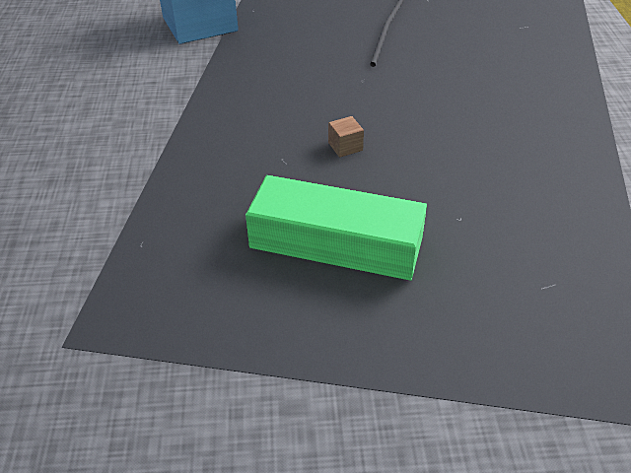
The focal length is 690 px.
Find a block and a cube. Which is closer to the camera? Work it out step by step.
Block: at (336, 226), depth ≈ 43.9 cm
Cube: at (345, 136), depth ≈ 53.0 cm
Depths: 43.9 < 53.0
Closer: block
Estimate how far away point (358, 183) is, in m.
0.520
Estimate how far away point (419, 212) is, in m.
0.447
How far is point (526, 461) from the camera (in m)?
0.363
